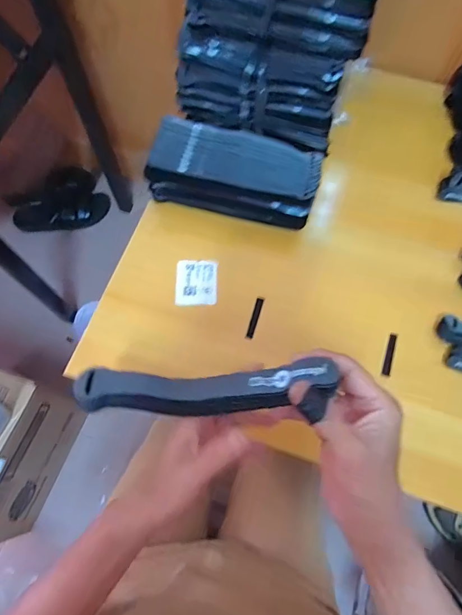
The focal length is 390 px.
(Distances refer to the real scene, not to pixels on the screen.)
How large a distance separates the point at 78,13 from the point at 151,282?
23.49 inches

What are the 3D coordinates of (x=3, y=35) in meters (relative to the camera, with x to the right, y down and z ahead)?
(-0.333, -0.398, 0.567)

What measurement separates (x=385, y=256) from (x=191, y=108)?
0.40 meters

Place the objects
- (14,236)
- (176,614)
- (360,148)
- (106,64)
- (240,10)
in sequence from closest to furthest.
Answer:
1. (176,614)
2. (240,10)
3. (360,148)
4. (106,64)
5. (14,236)

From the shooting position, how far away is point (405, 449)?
57.9 cm

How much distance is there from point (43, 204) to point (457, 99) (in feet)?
3.11

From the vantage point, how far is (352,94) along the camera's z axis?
0.65 m

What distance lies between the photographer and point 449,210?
2.031 feet

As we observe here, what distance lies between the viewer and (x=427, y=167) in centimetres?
63.5

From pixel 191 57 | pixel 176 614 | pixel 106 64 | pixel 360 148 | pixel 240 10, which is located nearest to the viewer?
pixel 176 614

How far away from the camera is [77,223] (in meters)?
1.08

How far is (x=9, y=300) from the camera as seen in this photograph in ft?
3.40

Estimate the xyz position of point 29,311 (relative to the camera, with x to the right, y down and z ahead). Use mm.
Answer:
(-539, 10, 1039)

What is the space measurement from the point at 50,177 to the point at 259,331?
805 millimetres

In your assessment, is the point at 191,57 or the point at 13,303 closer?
the point at 191,57

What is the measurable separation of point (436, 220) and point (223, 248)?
36.0 cm

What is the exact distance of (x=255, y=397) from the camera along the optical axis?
0.909ft

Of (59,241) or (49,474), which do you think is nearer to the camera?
(49,474)

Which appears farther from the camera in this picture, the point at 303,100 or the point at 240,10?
the point at 303,100

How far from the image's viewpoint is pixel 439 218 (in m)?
0.63

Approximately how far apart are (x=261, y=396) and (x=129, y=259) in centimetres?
28.7

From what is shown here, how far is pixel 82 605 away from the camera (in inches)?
10.88

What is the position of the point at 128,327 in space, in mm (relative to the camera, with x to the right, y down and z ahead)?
(-126, 25, 480)
